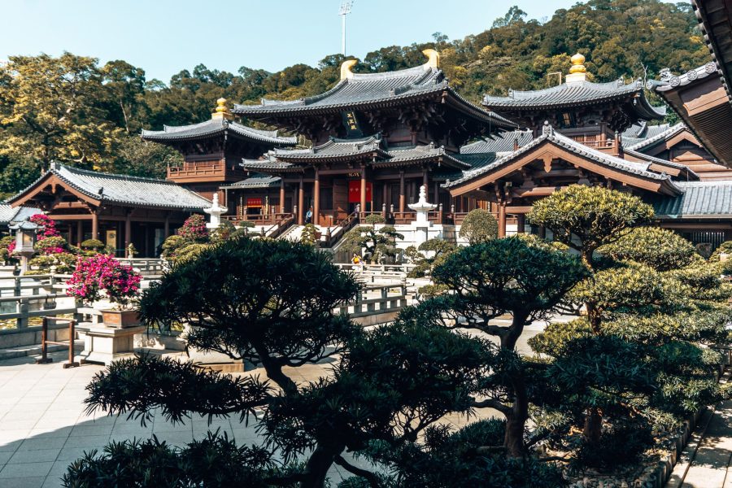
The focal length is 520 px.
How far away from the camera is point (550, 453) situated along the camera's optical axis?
7.46 m

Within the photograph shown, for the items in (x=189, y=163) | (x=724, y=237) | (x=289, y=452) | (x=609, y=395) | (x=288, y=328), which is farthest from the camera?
(x=189, y=163)

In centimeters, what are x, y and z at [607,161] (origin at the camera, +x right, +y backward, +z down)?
(869, -1858, -298)

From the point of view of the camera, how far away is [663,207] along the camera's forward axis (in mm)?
18609

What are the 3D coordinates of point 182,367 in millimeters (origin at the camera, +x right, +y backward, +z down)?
(-1428, -4012, 959)

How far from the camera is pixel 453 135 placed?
35094mm

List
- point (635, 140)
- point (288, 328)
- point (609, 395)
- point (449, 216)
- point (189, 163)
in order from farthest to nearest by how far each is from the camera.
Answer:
point (189, 163), point (635, 140), point (449, 216), point (609, 395), point (288, 328)

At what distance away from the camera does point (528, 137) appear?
37.8 meters

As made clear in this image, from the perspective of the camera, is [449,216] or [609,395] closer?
[609,395]

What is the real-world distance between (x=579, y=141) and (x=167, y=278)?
28722 millimetres

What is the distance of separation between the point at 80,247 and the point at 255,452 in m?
34.1

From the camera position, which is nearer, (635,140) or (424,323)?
(424,323)

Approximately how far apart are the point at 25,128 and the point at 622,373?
55.4 m

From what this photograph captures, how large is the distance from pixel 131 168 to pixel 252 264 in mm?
58458

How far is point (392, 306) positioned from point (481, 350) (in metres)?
13.3

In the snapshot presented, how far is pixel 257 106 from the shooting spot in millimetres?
37500

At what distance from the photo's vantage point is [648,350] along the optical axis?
673cm

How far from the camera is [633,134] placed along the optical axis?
3838 cm

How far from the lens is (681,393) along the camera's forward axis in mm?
6988

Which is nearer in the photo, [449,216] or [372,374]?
[372,374]

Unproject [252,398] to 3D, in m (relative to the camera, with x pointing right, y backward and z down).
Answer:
(-0.87, -3.93, 1.18)

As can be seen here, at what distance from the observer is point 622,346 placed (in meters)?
5.45

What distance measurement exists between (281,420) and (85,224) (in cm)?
3914
